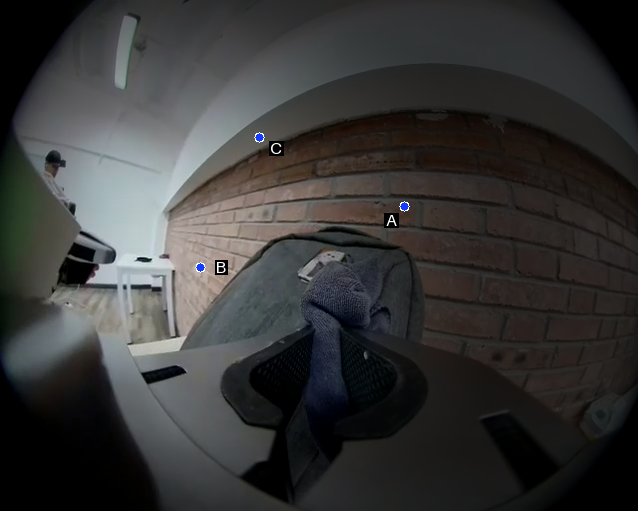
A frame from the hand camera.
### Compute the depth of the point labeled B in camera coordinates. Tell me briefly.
In this image, the depth of the point labeled B is roughly 0.687 m.

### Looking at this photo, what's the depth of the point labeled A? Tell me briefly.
The point labeled A lies at roughly 0.251 m from the camera.

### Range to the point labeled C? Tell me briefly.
The point labeled C is at a depth of 0.366 m.

